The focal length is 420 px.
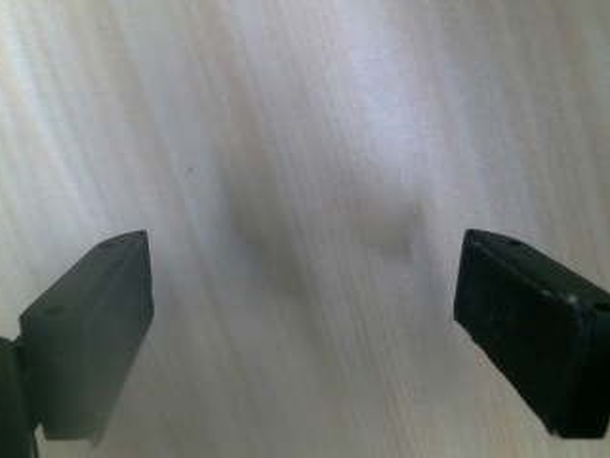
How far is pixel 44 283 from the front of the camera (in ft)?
0.419

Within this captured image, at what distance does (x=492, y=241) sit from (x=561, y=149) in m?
0.054

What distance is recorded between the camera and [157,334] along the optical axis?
0.134m

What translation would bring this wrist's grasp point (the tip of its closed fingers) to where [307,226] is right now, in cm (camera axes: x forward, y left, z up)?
(1.5, -0.2, 0.7)

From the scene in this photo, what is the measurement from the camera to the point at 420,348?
138mm

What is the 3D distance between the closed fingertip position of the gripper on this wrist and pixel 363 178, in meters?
0.031

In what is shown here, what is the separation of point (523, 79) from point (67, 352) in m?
0.128

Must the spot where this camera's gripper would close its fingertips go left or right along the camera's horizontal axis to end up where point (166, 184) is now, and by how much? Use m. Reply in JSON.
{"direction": "left", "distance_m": 0.041}

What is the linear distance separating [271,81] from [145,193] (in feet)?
0.166

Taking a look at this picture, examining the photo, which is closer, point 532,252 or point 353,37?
point 532,252

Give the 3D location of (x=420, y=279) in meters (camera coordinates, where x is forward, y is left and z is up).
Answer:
(0.132, -0.035, -0.016)

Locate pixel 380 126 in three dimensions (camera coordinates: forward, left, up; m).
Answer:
(0.121, -0.021, 0.029)

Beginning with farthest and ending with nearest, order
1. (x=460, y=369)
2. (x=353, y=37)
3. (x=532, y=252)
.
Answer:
(x=460, y=369)
(x=353, y=37)
(x=532, y=252)

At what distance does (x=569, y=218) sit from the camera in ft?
0.425

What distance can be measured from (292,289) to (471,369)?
6.4 centimetres

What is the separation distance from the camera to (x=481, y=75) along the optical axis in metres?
0.118

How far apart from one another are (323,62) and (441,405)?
4.57 inches

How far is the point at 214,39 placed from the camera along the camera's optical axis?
11.3cm

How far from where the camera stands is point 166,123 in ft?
0.389

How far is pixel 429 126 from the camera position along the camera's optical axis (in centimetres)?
12.1

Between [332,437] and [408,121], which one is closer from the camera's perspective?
[408,121]

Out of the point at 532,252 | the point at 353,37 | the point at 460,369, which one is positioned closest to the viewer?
the point at 532,252

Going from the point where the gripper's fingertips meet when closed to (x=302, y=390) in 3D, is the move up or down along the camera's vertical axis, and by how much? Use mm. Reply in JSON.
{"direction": "down", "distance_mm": 48}

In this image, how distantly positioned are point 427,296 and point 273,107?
7.5 centimetres

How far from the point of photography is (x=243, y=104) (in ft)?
0.387

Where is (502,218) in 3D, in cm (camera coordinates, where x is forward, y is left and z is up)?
(12.9, -5.9, 0.3)
